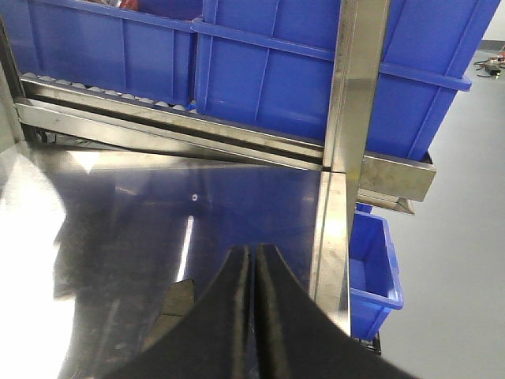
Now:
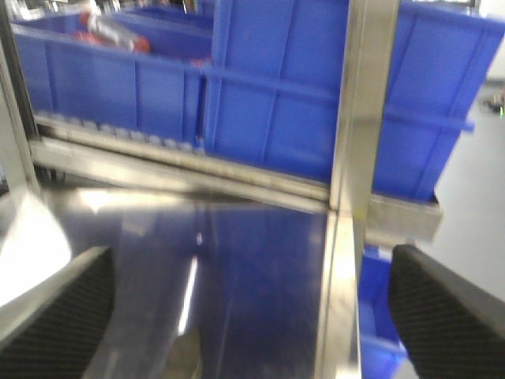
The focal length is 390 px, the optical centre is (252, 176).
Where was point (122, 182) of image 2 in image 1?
[114, 144]
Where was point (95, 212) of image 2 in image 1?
[88, 171]
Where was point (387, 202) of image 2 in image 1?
[381, 159]
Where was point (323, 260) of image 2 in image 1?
[316, 215]
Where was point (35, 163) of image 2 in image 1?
[22, 122]
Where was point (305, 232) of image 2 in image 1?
[298, 190]
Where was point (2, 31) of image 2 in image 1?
out of view
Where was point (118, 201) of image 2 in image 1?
[110, 162]
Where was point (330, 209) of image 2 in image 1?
[323, 167]
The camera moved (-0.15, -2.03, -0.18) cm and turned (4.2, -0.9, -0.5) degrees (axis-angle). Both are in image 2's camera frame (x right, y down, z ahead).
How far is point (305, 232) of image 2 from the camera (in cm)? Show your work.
In image 1: (298, 190)
Lens distortion: small
Corrected for the turn = (298, 190) rotated by (-4.2, 0.9, 0.5) degrees = (304, 219)
Disparity in y = 219 − 232 = -13 px
Pixels from centre = 219 − 176 = 43 px
Depth = (focal length × move down − pixels from centre × move ahead) ÷ disparity = (390 × (-2.03) − 43 × (-0.18)) ÷ (-13) = (-791.7 − (-7.74)) ÷ (-13) = -783.96 ÷ (-13) = 60.3 cm
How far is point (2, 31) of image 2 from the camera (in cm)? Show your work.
In image 1: out of view, so can't triangulate
Depth by eye ≈ 64.8 cm
